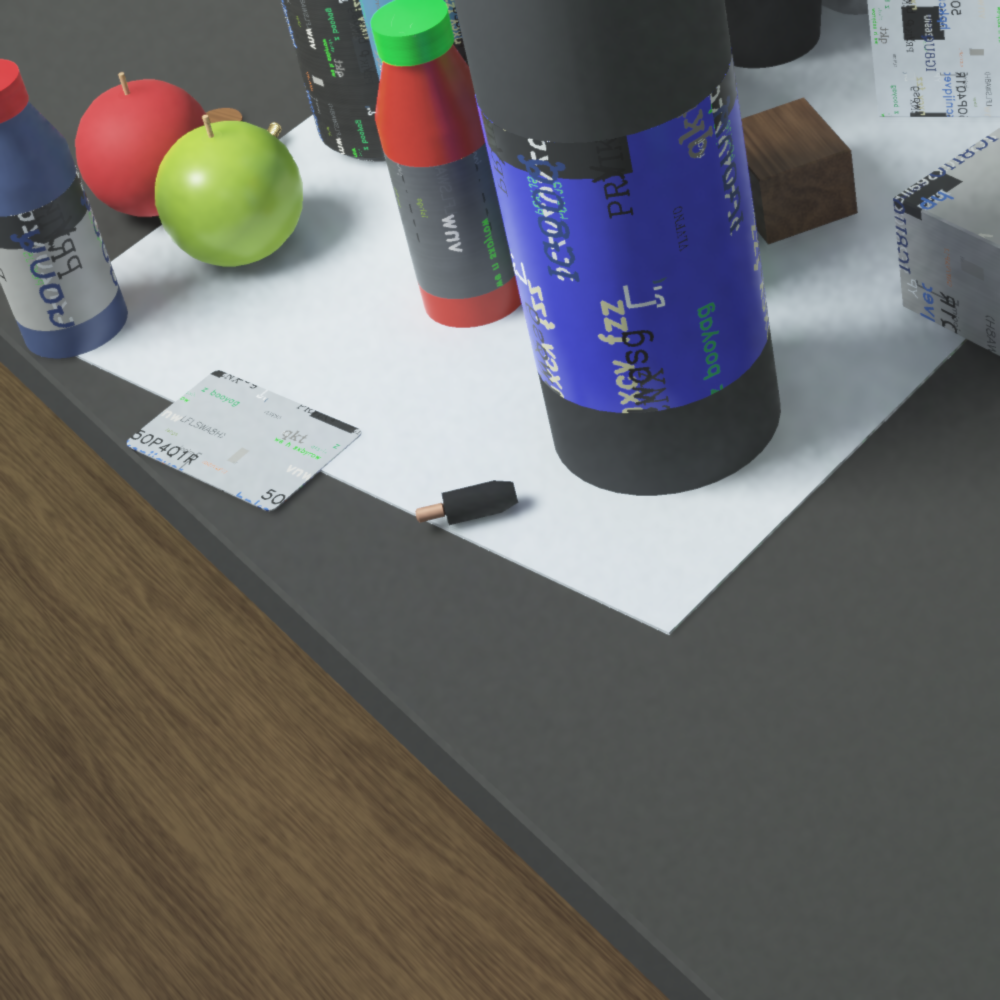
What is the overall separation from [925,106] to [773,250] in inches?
4.30

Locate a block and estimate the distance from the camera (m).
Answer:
(797,171), 0.942 m

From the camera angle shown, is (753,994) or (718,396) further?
(718,396)

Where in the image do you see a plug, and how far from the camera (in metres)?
(471, 502), 0.856 metres

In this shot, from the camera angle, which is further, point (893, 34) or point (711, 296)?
point (893, 34)

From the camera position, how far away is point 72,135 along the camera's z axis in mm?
1138

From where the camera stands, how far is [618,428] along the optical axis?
83.8cm

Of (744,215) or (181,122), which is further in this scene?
(181,122)

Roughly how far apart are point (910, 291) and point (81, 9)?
54.0 cm

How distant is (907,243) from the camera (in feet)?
2.91

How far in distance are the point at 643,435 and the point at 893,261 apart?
0.16 m

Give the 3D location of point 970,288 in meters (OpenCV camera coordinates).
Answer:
(0.176, -0.079, 0.870)

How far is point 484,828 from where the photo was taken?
1.62 metres

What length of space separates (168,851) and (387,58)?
89.9 cm

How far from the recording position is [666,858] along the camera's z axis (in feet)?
2.39

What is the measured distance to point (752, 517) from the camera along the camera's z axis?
0.84 meters

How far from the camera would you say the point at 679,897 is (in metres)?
0.72

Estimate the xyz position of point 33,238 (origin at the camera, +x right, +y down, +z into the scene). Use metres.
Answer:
(-0.192, -0.107, 0.954)

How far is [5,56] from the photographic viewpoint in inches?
47.77
